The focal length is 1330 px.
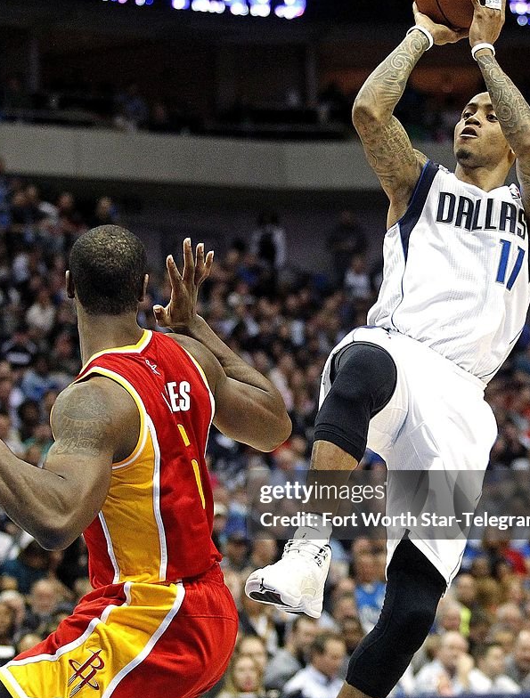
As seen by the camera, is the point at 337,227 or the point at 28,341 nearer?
the point at 28,341

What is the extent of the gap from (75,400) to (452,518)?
6.41ft

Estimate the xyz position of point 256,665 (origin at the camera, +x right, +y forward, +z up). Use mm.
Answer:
(-54, 8979, -2139)

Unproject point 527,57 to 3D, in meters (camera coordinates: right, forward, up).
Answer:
(5.44, 27.52, 6.03)

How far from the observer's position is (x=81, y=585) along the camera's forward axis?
9.36 m

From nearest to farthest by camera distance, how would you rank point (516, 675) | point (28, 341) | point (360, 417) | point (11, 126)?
point (360, 417), point (516, 675), point (28, 341), point (11, 126)

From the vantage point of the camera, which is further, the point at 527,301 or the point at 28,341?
the point at 28,341

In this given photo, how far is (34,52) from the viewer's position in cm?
2324

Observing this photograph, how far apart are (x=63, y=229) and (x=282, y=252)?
7.08 m

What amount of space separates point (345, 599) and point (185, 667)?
5.67 meters

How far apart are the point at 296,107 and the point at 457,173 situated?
18259mm

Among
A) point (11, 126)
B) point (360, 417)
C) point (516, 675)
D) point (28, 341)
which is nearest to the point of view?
point (360, 417)

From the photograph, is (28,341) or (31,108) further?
(31,108)

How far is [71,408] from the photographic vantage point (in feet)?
13.5

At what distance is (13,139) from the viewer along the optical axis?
822 inches

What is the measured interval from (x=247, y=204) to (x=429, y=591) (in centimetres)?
1979

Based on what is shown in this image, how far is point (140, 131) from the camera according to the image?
22.6 m

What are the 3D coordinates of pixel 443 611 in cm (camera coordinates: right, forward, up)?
(139, 1034, -204)

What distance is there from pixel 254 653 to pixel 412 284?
4101 millimetres

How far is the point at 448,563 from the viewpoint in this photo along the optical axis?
5325 millimetres

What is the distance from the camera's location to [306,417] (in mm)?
14505

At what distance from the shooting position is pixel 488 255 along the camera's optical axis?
566 centimetres

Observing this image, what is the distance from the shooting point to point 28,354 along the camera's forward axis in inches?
547
